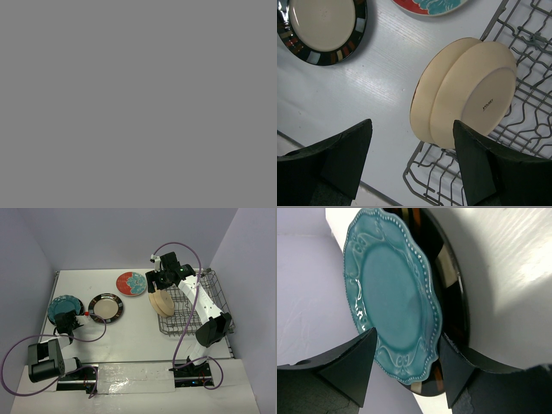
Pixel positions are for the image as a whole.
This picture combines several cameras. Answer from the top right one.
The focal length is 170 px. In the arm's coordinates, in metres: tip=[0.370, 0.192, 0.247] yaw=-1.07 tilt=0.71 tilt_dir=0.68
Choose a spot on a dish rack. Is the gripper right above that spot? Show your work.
Dish rack: pixel (530, 107)
Spot straight below the gripper: (425, 103)
Error right in the image ≈ 0.204 m
Error up in the image ≈ -0.030 m
Image right, in the arm's axes = (cos(yaw), sin(yaw)) = (cos(-1.07), sin(-1.07)) = (0.480, -0.877)
Image up, in the arm's axes = (-sin(yaw), cos(yaw)) = (0.877, 0.480)
Move = error right × image right + error up × image up = 0.204 × (0.480, -0.877) + (-0.030) × (0.877, 0.480) = (0.072, -0.193) m
Target = tip + move = (0.370, 0.192) + (0.072, -0.193) = (0.442, -0.001) m
Distance to move = √(0.072² + (-0.193)²) = 0.206 m
Lined up (within 0.02 m)? 0.206 ≥ 0.02, so no
